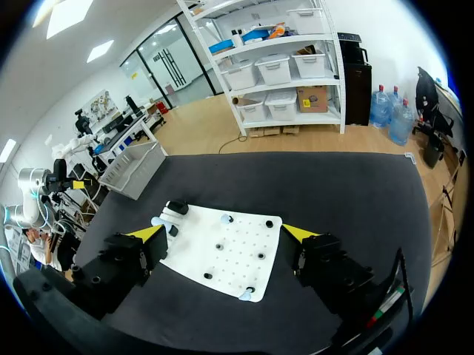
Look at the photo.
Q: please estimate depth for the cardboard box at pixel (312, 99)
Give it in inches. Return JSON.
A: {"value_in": 50.1}
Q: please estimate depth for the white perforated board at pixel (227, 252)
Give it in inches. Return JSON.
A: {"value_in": 10.1}
